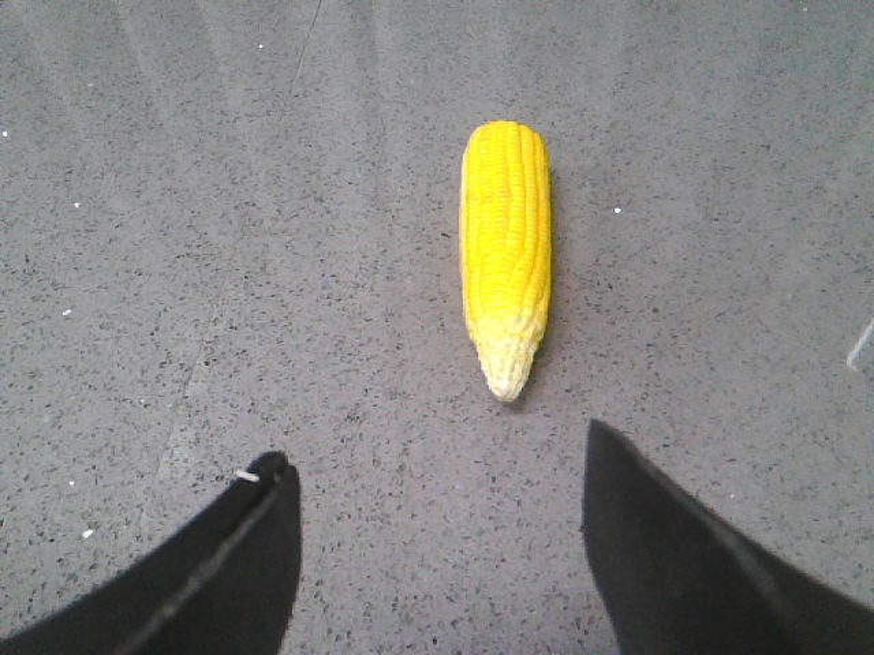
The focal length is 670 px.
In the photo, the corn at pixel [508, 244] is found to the right of the gripper.
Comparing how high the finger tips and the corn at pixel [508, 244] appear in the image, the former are lower.
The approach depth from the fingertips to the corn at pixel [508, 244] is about 0.221 m.
